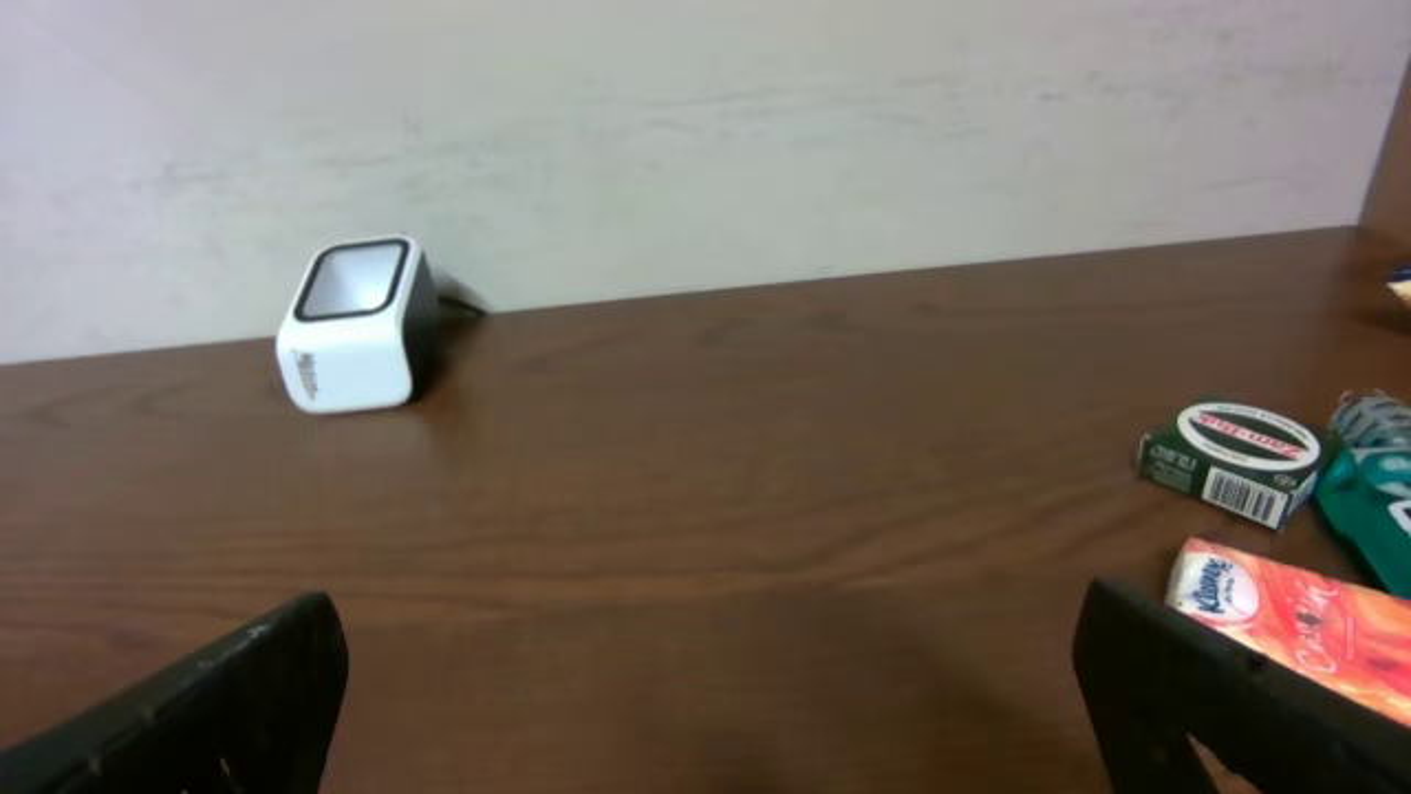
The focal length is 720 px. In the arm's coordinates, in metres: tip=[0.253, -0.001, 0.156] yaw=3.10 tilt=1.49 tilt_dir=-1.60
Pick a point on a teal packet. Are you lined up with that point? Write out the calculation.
Teal packet: pixel (1363, 488)
Spot straight below the gripper: below the image
Offset right in the image: about 0.266 m
Offset up in the image: about 0.180 m
Image right, in the arm's axes = (cos(yaw), sin(yaw)) = (cos(3.10), sin(3.10)) = (-0.999, 0.042)
Image up, in the arm's axes = (-sin(yaw), cos(yaw)) = (-0.042, -0.999)
Move = offset right * image right + offset up * image up = 0.266 * (-0.999, 0.042) + 0.180 * (-0.042, -0.999) = (-0.273, -0.169) m
Goal = tip + move = (0.253, -0.001) + (-0.273, -0.169) = (-0.020, -0.170) m
Length of the move = sqrt((-0.273)^2 + (-0.169)^2) = 0.321 m
Lined up (within 0.02 m)? 0.321 >= 0.02, so no
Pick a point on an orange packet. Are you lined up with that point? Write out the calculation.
Orange packet: pixel (1330, 627)
Spot straight below the gripper: below the image
Offset right in the image: about 0.205 m
Offset up in the image: about 0.115 m
Image right, in the arm's axes = (cos(yaw), sin(yaw)) = (cos(3.10), sin(3.10)) = (-0.999, 0.042)
Image up, in the arm's axes = (-sin(yaw), cos(yaw)) = (-0.042, -0.999)
Move = offset right * image right + offset up * image up = 0.205 * (-0.999, 0.042) + 0.115 * (-0.042, -0.999) = (-0.210, -0.106) m
Goal = tip + move = (0.253, -0.001) + (-0.210, -0.106) = (0.043, -0.107) m
Length of the move = sqrt((-0.210)^2 + (-0.106)^2) = 0.235 m
Lined up (within 0.02 m)? 0.235 >= 0.02, so no
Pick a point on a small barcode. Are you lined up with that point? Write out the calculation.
Small barcode: pixel (1231, 492)
Spot straight below the gripper: below the image
Offset right in the image: about 0.228 m
Offset up in the image: about 0.201 m
Image right, in the arm's axes = (cos(yaw), sin(yaw)) = (cos(3.10), sin(3.10)) = (-0.999, 0.042)
Image up, in the arm's axes = (-sin(yaw), cos(yaw)) = (-0.042, -0.999)
Move = offset right * image right + offset up * image up = 0.228 * (-0.999, 0.042) + 0.201 * (-0.042, -0.999) = (-0.236, -0.191) m
Goal = tip + move = (0.253, -0.001) + (-0.236, -0.191) = (0.017, -0.192) m
Length of the move = sqrt((-0.236)^2 + (-0.191)^2) = 0.304 m
Lined up (within 0.02 m)? 0.304 >= 0.02, so no
